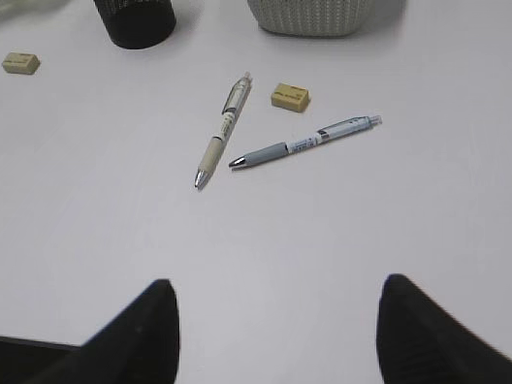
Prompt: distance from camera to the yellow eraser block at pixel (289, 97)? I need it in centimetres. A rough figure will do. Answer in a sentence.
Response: The range from the camera to the yellow eraser block at pixel (289, 97) is 45 centimetres.

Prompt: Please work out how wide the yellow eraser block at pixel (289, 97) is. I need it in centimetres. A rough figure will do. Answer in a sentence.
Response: For the yellow eraser block at pixel (289, 97), the width is 2 centimetres.

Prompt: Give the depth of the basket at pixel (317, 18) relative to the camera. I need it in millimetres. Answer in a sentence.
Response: The basket at pixel (317, 18) has a depth from the camera of 481 millimetres.

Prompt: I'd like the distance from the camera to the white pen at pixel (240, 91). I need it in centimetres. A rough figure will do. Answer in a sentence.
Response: From the viewpoint of this photo, the white pen at pixel (240, 91) is 47 centimetres away.

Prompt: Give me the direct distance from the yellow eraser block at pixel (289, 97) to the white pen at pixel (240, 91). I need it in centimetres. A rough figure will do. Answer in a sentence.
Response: Going straight from the yellow eraser block at pixel (289, 97) to the white pen at pixel (240, 91) covers 5 centimetres.

